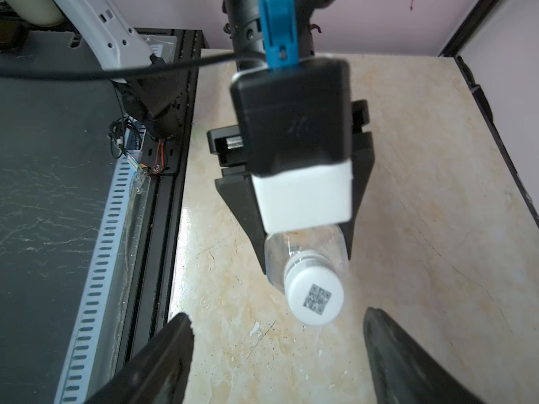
> Would you say the white cap is left or right of the gripper?
Right!
> How far forward, along the gripper's axis, is the white cap from the tips of the jaws?
1.9 centimetres more.
